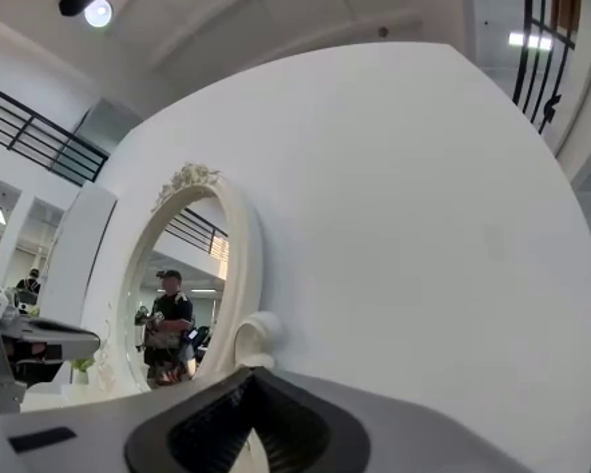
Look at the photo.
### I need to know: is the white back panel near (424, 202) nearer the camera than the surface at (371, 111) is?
Yep.

